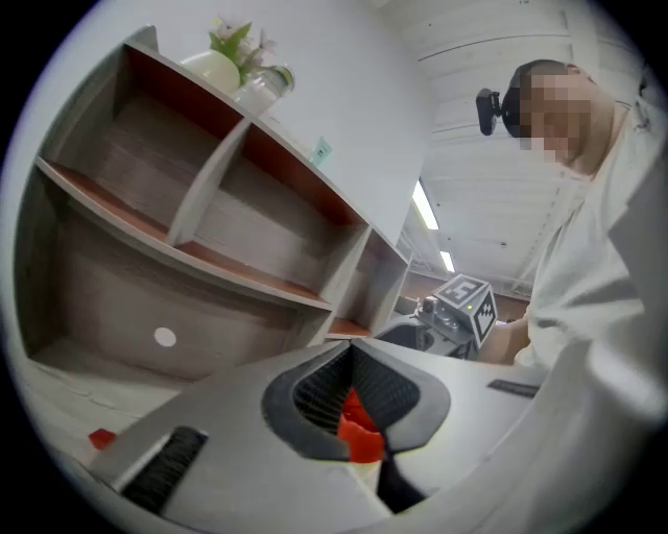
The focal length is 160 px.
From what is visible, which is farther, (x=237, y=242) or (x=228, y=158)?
(x=237, y=242)

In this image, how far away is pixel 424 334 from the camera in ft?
0.636

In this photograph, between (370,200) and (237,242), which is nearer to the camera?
(237,242)

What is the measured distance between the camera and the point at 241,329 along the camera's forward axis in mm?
323

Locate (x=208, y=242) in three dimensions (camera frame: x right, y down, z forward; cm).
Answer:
(-26.0, -4.2, 25.4)

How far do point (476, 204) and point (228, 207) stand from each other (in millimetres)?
2882

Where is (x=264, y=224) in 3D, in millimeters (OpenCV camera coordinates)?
(-171, -88, 327)

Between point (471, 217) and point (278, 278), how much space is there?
9.988 ft

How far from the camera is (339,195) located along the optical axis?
28.9 centimetres

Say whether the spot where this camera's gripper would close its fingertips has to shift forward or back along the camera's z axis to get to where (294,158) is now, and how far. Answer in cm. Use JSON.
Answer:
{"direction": "forward", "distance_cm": 11.2}

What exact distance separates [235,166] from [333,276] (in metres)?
0.323

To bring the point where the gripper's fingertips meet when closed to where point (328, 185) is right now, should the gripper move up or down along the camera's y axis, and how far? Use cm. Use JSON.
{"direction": "up", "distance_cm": 19.8}

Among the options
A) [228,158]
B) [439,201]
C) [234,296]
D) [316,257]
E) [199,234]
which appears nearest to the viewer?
[228,158]

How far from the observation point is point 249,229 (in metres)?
0.308

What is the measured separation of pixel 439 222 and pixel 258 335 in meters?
3.331

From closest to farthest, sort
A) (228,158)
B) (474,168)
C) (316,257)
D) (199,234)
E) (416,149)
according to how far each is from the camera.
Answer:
(228,158)
(199,234)
(316,257)
(416,149)
(474,168)

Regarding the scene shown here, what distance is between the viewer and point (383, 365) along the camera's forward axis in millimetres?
71

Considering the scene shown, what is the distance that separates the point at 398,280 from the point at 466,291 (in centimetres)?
34.2

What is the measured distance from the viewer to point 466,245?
2.846 meters

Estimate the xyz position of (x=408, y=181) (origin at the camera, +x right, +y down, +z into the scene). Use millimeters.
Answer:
(338, -411, 701)

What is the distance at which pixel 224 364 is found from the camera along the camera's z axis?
0.300 m

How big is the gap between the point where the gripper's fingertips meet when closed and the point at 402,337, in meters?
0.154

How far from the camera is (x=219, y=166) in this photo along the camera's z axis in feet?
0.580

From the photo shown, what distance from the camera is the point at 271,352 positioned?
14.97 inches

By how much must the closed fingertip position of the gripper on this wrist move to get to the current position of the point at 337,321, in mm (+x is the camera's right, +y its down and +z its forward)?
(-18, 120, 344)

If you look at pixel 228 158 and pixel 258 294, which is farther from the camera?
pixel 258 294
